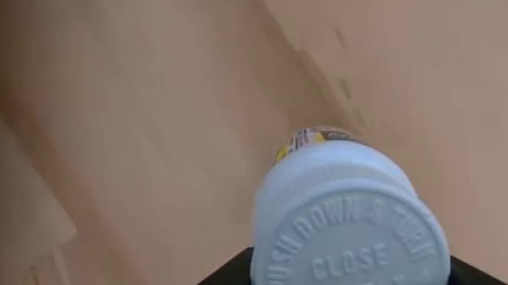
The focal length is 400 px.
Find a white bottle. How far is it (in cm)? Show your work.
Position in the image: (349, 272)
Opposite edges: (255, 241), (448, 251)
Size in the image = √((448 − 255)² + (251 − 241)²) = 193 px
Real size ≈ 4.2 cm
Depth = focal length × real size / size in the image = 400 × 4.2 / 193 = 8.7 cm
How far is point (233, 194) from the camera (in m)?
0.193
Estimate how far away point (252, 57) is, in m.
0.185
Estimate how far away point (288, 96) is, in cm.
18.6
